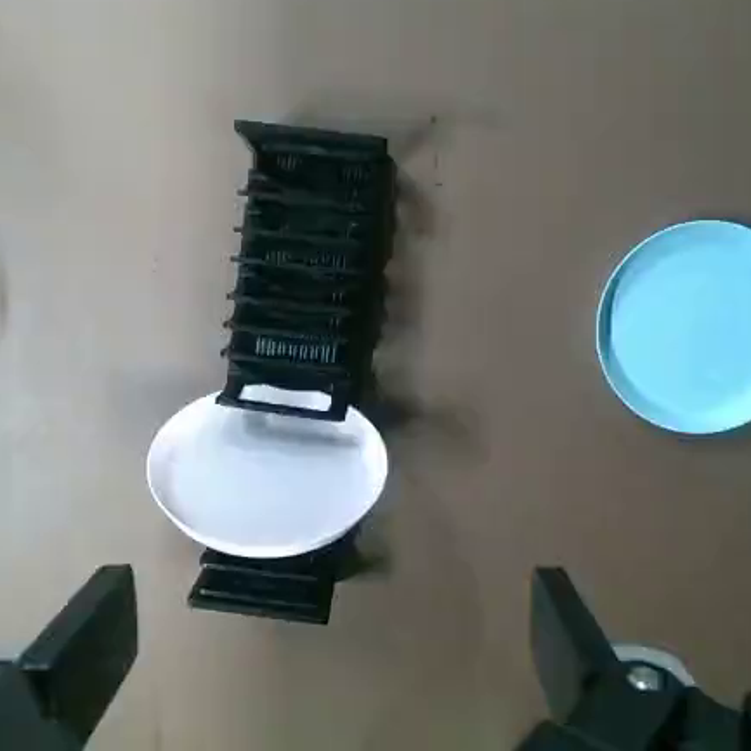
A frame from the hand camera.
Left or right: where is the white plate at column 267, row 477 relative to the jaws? Left.
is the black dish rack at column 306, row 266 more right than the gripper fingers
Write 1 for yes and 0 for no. 0
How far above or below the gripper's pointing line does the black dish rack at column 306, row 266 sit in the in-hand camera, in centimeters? Up 6.7 centimeters.
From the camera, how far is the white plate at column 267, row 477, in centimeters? 53.7 centimeters.
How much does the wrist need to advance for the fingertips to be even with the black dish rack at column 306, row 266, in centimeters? 41.8 centimeters.
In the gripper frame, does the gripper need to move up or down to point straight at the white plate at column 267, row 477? Down.
